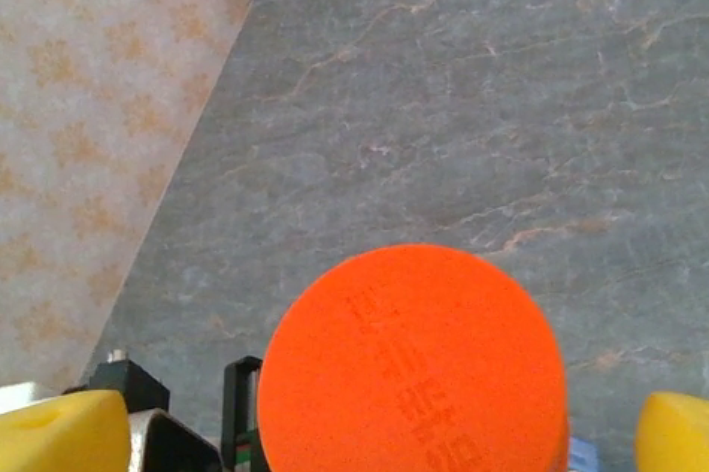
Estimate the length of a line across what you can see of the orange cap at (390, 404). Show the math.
Real size: about 4.6 cm
Opposite edges: (258, 404), (564, 404)
Apparent size = 564 - 258 = 306 px
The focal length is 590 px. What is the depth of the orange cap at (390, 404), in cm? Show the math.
Distance = focal length * real size / apparent size = 590 * 4.6 / 306 = 8.9 cm
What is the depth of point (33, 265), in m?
0.681
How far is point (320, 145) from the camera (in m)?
0.614
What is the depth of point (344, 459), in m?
0.084
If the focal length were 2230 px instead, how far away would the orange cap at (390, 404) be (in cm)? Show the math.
Distance = focal length * real size / apparent size = 2230 * 4.6 / 306 = 33.5 cm
